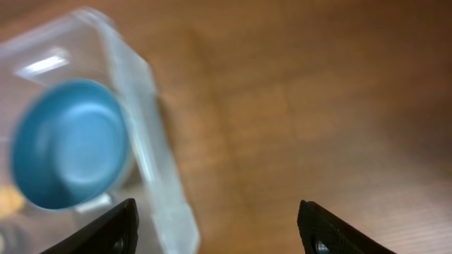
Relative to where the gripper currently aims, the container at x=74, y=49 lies 21.5 cm left and 3.7 cm up.
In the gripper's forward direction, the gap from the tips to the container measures 26.6 cm.
